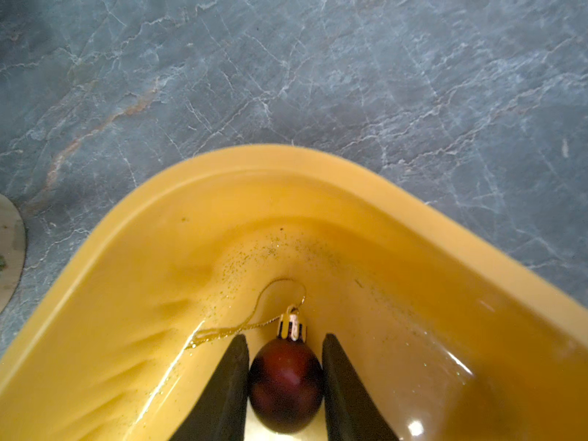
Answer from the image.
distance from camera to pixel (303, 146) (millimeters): 122
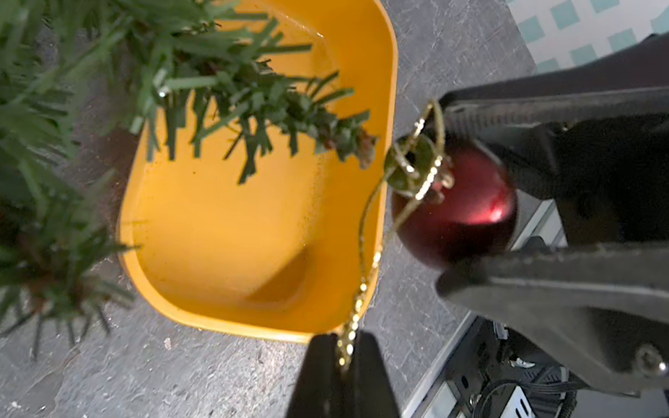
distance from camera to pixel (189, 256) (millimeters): 319
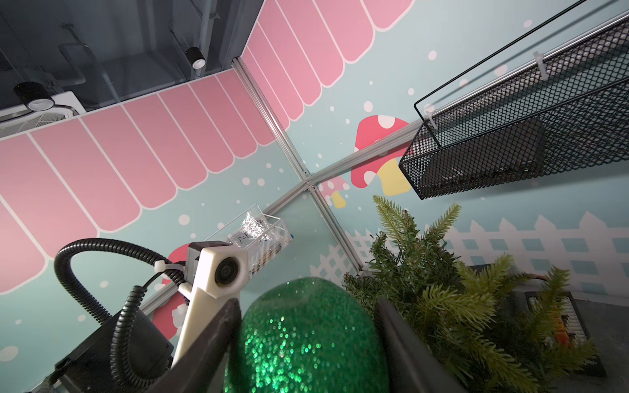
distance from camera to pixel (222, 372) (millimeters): 64
